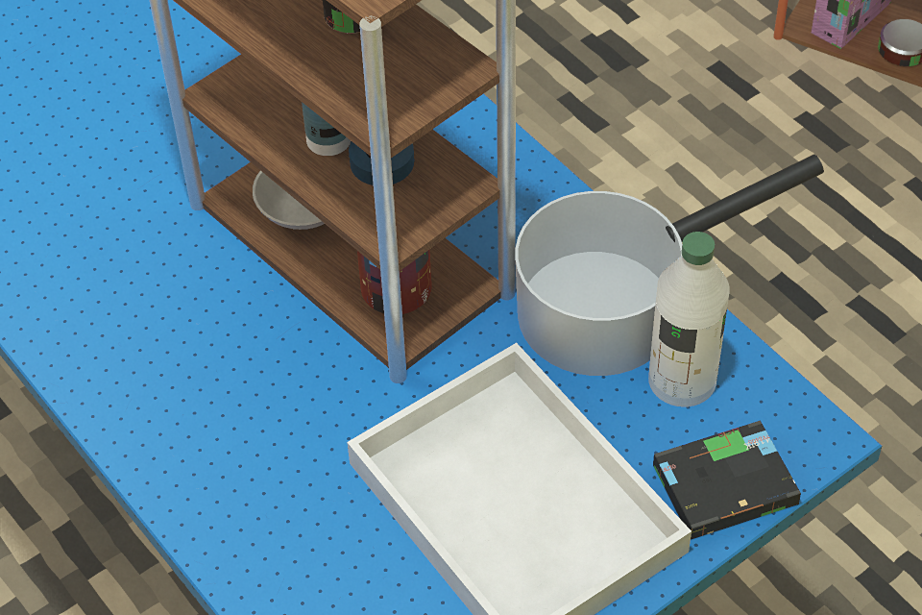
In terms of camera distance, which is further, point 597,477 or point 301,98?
point 597,477

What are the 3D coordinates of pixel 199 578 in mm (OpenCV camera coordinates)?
(-248, 256, 1798)

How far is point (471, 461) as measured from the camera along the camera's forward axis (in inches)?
73.62

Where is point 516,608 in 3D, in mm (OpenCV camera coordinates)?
(51, 280, 1767)

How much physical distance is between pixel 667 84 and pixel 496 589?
1.542 metres

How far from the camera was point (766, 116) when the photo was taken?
310.0cm

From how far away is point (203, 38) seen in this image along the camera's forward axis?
7.394 feet

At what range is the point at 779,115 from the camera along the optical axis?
3101 millimetres

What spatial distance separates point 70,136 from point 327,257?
14.11 inches

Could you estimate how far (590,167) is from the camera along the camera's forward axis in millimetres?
3039

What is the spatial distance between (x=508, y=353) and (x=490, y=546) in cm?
20.8

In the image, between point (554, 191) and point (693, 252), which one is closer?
point (693, 252)

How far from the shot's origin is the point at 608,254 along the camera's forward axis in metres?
2.030

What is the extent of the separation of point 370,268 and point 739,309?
1.064 m

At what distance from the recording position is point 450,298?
1987 millimetres

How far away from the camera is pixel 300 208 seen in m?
2.064

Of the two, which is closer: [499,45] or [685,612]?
[499,45]
